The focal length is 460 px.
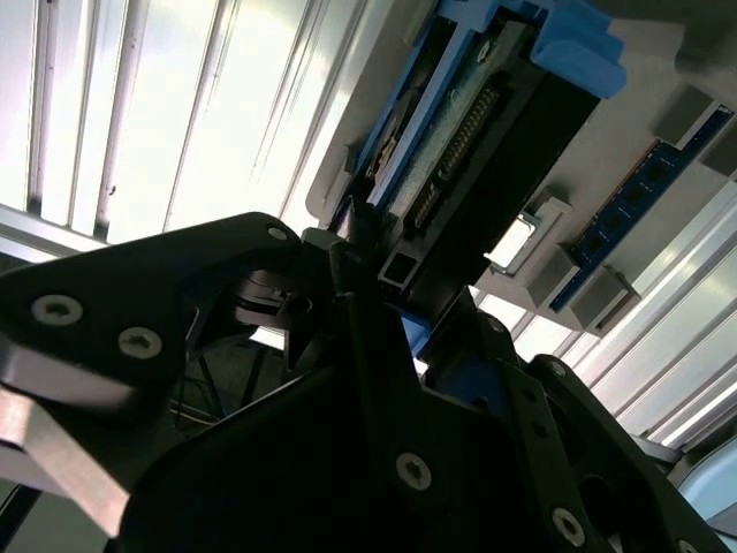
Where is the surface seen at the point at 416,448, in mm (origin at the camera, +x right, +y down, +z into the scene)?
(7, 26, 68)

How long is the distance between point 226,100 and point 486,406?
21.6 centimetres

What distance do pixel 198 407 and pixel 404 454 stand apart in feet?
5.261

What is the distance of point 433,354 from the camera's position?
0.129m

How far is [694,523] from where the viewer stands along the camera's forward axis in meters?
0.083

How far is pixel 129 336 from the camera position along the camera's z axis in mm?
67

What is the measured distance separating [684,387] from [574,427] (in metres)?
0.319

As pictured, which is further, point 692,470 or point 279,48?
point 692,470

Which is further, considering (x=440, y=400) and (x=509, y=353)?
(x=509, y=353)

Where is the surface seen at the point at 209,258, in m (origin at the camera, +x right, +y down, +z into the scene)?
(-0.031, -0.003, 0.090)

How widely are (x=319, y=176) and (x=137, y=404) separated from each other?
20.9 cm

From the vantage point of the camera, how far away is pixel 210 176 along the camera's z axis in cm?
26.7

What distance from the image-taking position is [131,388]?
6.1 cm

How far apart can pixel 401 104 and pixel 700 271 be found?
0.239 meters

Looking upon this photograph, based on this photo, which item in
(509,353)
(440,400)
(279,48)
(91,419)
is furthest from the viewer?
(279,48)

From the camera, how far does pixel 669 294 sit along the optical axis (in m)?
0.303

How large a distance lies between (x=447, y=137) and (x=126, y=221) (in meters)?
0.241

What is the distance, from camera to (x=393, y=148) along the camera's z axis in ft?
0.536

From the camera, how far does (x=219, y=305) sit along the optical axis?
10.1 cm

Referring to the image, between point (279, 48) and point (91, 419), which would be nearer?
point (91, 419)

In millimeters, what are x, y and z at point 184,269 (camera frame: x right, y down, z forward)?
(-34, -1, 85)

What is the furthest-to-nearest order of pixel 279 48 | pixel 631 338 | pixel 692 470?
pixel 692 470 > pixel 631 338 > pixel 279 48

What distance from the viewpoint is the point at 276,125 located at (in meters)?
0.250
